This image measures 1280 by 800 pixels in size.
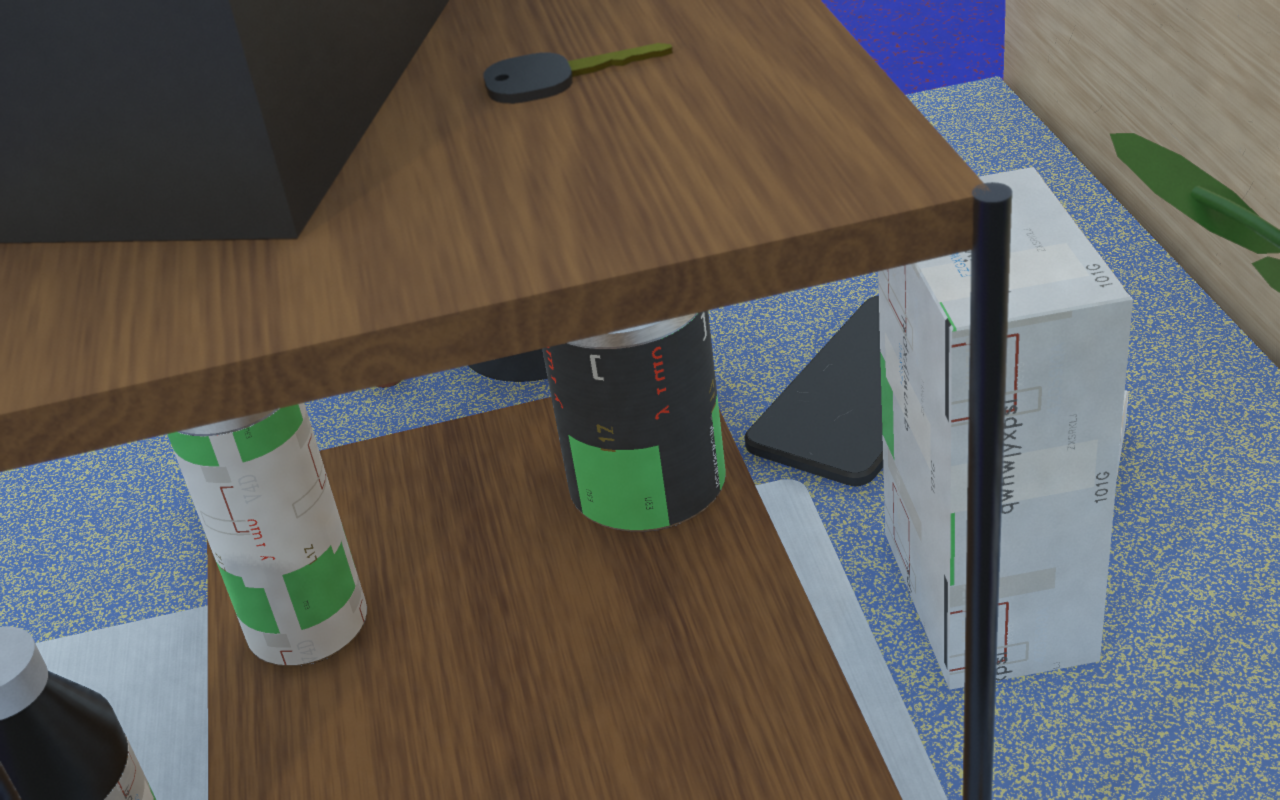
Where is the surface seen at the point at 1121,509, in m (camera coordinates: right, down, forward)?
(0.217, 0.049, 0.693)

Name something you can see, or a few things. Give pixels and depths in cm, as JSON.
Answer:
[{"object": "key", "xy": [554, 72], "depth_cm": 40.9}]

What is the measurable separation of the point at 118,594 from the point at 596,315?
471mm

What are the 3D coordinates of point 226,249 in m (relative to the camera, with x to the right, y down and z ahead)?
(-0.097, -0.035, 0.359)

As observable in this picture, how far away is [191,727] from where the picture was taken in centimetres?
65.2

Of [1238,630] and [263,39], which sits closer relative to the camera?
[263,39]

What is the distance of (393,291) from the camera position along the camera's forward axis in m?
0.335

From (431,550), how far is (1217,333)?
41.4cm

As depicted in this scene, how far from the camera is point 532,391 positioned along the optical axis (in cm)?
81.8

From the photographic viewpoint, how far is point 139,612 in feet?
2.344

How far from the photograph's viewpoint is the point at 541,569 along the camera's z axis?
2.249ft

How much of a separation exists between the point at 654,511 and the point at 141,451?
302mm

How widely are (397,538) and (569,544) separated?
83 millimetres

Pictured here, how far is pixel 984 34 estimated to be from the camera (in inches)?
112.13

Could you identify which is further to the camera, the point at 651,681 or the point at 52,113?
the point at 651,681

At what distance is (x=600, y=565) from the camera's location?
68.3 cm

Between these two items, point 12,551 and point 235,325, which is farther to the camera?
point 12,551

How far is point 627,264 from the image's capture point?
0.333 m
